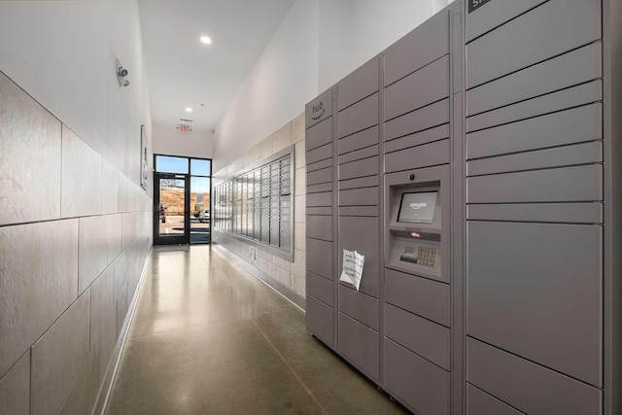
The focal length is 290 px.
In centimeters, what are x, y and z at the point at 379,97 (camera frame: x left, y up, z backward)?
(-43, 69, -185)

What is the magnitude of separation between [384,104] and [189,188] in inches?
356

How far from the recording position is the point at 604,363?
0.93 meters

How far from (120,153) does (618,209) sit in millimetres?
3020

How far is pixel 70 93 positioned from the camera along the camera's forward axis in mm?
1178

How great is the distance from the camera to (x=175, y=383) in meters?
1.92

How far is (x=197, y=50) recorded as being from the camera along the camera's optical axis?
500cm

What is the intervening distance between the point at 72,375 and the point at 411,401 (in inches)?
63.1

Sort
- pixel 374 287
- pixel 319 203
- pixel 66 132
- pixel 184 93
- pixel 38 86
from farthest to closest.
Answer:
pixel 184 93, pixel 319 203, pixel 374 287, pixel 66 132, pixel 38 86

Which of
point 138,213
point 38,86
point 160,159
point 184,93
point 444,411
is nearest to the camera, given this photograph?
point 38,86

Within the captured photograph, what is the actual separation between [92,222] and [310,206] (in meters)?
1.62

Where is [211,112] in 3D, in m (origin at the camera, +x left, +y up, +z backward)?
(2.80, 2.68, -8.20)

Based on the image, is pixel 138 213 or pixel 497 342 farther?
pixel 138 213

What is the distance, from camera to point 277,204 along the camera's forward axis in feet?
13.6

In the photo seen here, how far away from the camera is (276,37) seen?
4461 mm

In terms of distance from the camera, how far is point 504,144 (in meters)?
1.19

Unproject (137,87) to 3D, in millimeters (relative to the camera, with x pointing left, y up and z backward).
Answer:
(2356, 1624, -3967)

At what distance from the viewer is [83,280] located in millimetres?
1293

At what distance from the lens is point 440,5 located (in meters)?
2.25

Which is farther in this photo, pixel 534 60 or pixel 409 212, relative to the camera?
pixel 409 212

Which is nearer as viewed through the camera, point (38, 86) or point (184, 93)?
point (38, 86)

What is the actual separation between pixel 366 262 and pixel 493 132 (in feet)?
3.51

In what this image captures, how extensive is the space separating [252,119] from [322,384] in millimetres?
4842
